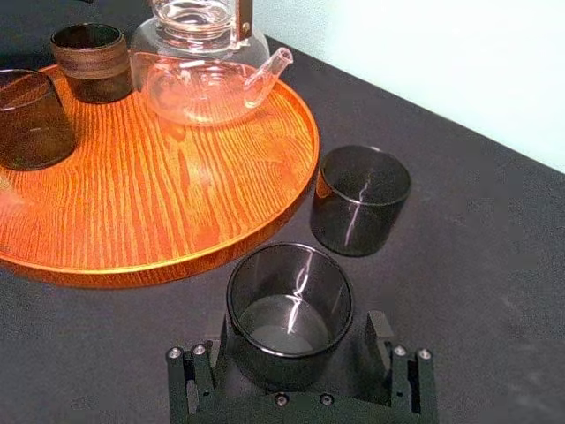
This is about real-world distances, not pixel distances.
Q: Please compute the straight-line distance between the spot at (223, 71) and the spot at (45, 149).
A: 6.6 inches
Q: i need the depth for the spot at (162, 188)
A: 11.8 inches
Q: Which one's nearer, the spot at (45, 149) or the spot at (471, 182)?
A: The spot at (45, 149)
